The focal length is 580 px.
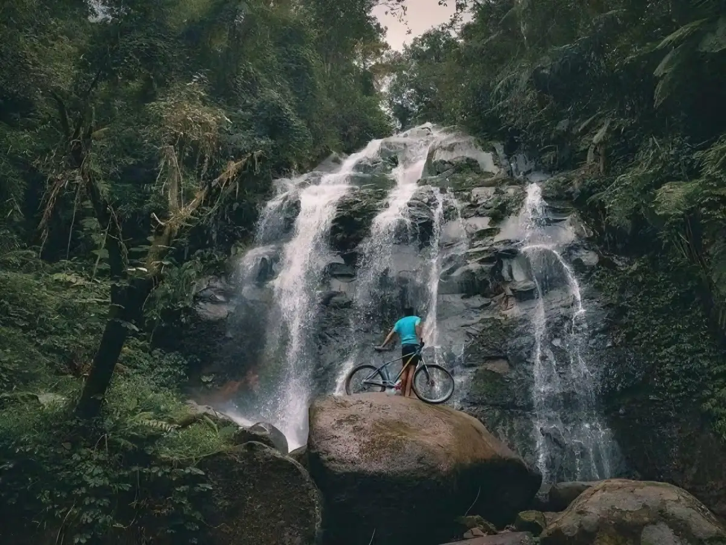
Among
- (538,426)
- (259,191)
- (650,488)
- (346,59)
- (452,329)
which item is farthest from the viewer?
(346,59)

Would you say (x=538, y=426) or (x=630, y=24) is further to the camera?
(x=630, y=24)

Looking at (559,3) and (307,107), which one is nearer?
(559,3)

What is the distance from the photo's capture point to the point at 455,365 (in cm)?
1152

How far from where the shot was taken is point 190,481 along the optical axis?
23.5 ft

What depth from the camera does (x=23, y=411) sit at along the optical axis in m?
7.18

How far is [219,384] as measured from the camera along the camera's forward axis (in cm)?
1308

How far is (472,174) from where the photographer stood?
17.9m

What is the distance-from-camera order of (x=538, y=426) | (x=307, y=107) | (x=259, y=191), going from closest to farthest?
(x=538, y=426) < (x=259, y=191) < (x=307, y=107)

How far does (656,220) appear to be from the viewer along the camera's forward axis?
10.9 metres

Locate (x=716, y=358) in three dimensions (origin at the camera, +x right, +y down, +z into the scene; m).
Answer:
(5.81, 1.42, 9.59)

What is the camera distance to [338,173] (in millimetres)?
21906

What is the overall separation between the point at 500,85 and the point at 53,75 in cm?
1211

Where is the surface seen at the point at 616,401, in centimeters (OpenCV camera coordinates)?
(445, 225, 1021)

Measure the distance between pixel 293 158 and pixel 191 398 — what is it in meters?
11.1

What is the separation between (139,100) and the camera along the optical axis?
1816 cm

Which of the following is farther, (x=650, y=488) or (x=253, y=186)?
(x=253, y=186)

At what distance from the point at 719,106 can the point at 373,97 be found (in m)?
22.3

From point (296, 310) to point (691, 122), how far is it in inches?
369

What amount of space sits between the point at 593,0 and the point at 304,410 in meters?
12.5

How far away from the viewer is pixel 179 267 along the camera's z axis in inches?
579

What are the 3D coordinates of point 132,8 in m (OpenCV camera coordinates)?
(-7.13, -8.16, 18.06)

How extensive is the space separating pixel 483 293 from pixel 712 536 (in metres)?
7.39
